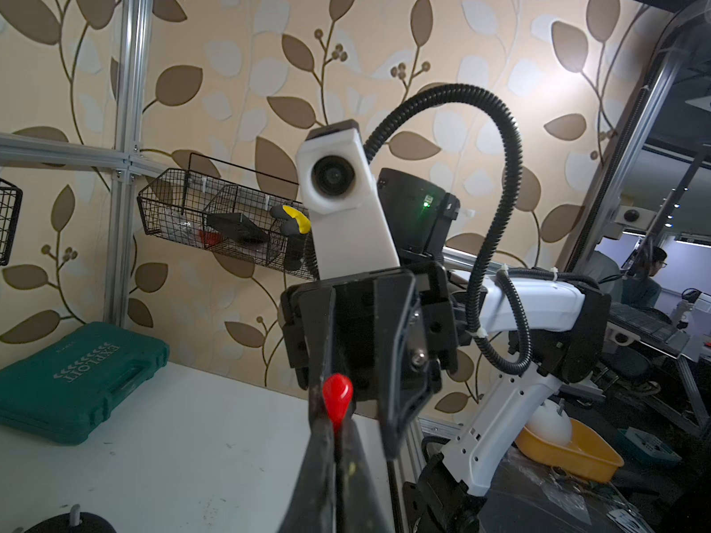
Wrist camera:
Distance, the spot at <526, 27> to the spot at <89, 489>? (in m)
1.054 m.
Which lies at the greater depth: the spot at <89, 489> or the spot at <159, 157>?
The spot at <159, 157>.
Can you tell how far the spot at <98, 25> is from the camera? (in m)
0.514 m.
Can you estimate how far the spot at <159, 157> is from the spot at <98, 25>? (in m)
0.229 m.
